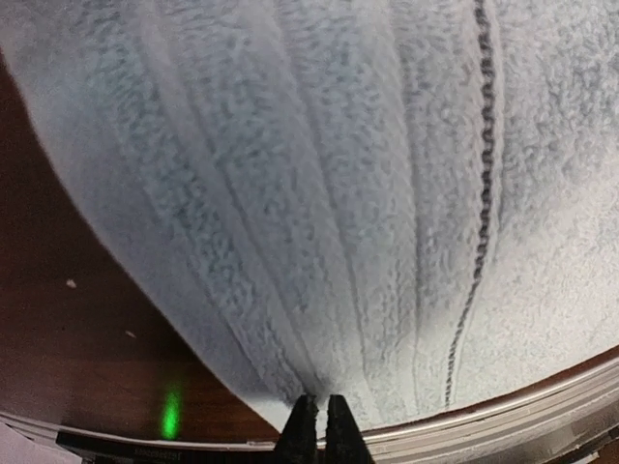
Question: Which one is less deep in the scene, the towel at (338,193) or the surface at (193,398)? Format: JSON
Answer: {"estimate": "towel at (338,193)"}

Question: I need to know: is the surface at (157,207) nearer the camera than the surface at (158,320) is? Format: JSON
Answer: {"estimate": true}

Question: How far back from the lens is the surface at (382,381)? Answer in centimeters. Format: JSON
Answer: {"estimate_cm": 9.6}

